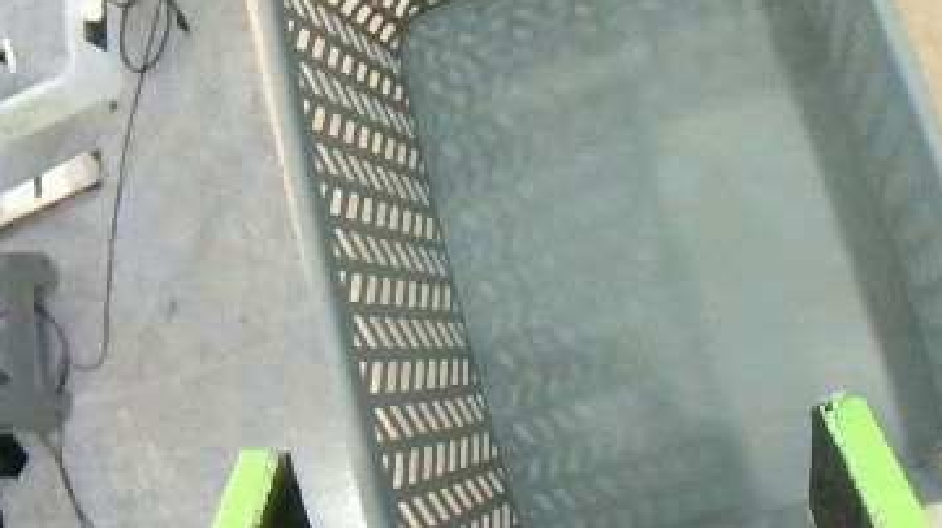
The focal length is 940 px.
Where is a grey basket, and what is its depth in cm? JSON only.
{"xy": [631, 201], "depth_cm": 43.2}
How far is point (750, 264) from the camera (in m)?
0.414
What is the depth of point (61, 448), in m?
1.530
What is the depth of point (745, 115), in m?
0.427
